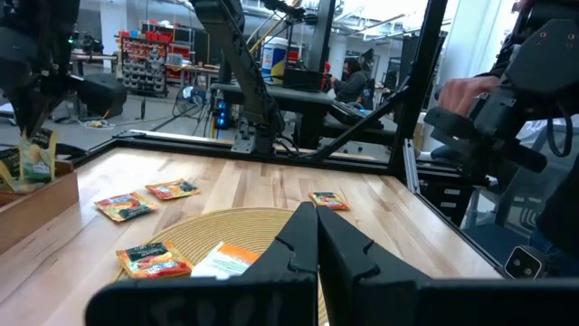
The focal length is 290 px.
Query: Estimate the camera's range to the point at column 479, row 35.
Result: Close to 340.3 cm.
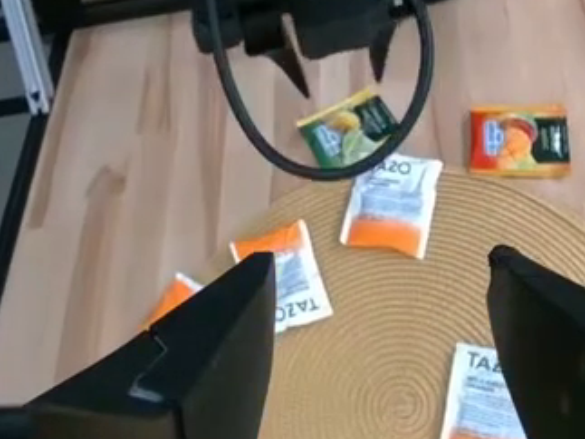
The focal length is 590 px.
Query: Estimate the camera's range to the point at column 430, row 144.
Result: Close to 47.3 cm.
